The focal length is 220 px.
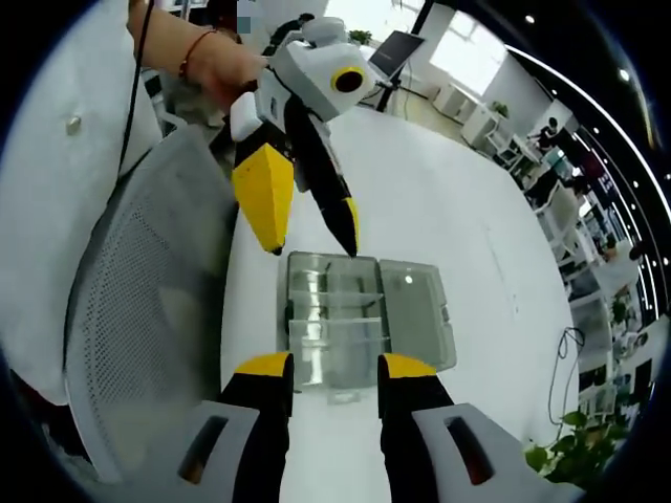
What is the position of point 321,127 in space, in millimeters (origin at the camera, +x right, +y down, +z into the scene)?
(-14, -119, 180)

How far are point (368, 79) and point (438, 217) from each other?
1.244 ft

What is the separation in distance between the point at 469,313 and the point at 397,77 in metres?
0.93

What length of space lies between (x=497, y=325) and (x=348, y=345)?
333mm

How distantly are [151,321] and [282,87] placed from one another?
0.800ft

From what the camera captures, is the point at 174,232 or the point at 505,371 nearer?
the point at 174,232

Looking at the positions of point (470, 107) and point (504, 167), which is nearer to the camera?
point (504, 167)

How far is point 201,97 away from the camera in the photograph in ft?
2.07

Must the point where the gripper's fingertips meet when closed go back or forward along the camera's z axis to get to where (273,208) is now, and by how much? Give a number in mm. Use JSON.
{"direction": "back", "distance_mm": 26}

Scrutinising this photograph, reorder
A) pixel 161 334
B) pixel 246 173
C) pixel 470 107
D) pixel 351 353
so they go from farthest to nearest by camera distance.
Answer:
pixel 470 107
pixel 351 353
pixel 161 334
pixel 246 173

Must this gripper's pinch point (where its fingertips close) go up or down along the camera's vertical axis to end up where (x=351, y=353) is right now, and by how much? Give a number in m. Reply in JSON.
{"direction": "down", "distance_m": 0.064}

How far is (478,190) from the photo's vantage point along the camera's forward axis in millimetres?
602

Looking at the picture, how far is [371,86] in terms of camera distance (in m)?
0.15

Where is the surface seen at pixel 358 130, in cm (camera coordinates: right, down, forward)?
(6.1, -35.1, 54.7)

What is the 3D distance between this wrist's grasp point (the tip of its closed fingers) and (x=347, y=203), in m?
0.13

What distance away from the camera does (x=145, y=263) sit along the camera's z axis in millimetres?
166

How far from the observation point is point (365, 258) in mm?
291

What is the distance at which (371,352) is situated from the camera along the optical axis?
267mm

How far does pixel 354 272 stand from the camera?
1.018 feet

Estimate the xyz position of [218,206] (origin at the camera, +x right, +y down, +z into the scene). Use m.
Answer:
(-0.174, -0.073, 0.289)

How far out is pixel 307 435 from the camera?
0.20 metres

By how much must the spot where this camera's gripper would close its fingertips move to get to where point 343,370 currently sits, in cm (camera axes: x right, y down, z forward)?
(0.5, 8.2, 12.7)

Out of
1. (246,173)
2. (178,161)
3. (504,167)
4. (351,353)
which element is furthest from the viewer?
(504,167)

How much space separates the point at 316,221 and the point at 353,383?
24.5 centimetres

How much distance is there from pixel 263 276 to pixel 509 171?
12.860 ft

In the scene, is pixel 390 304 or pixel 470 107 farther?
pixel 470 107

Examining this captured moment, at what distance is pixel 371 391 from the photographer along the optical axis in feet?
0.82
